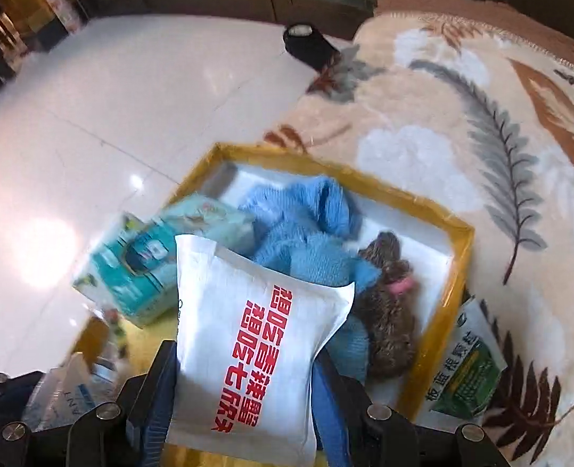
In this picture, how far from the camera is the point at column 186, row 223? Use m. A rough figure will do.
Approx. 0.16 m.
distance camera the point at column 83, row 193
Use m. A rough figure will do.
Approx. 0.85 m.
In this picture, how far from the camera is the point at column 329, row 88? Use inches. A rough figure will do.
Approx. 12 in.
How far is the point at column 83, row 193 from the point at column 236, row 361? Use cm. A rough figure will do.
Approx. 97 cm.
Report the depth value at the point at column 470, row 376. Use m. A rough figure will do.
Approx. 0.16 m.
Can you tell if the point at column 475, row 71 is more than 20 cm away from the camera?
Yes.
